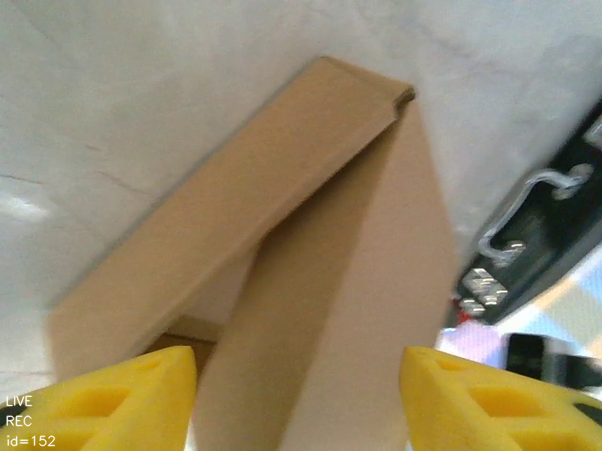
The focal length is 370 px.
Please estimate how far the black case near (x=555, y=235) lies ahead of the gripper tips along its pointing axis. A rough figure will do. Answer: 24 centimetres
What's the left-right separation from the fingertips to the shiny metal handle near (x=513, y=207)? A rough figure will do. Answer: 21 centimetres to the right
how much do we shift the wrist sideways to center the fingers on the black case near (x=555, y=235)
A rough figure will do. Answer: 25 centimetres to the right
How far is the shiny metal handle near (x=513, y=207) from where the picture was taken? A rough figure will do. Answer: 36 centimetres
